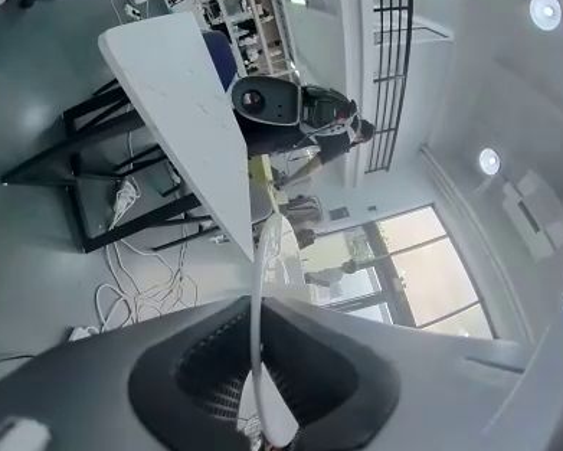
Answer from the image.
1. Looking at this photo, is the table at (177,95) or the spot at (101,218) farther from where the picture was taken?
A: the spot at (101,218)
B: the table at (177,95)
A
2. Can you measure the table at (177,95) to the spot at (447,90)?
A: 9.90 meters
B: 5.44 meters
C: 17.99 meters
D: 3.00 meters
B
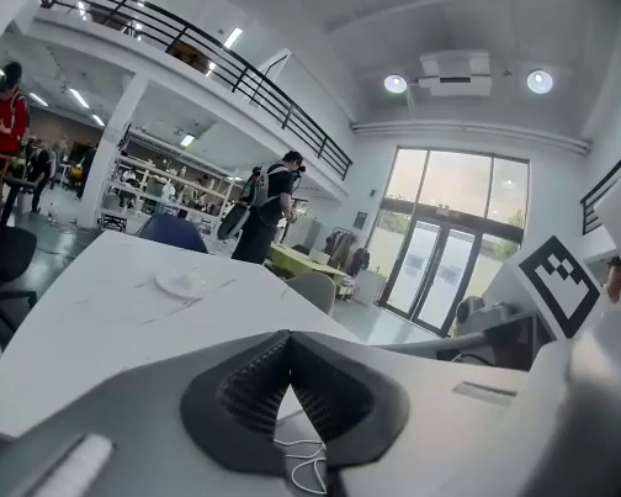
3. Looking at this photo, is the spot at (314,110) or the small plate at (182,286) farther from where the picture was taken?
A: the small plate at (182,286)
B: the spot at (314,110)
B
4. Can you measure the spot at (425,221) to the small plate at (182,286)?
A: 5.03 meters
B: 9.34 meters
A
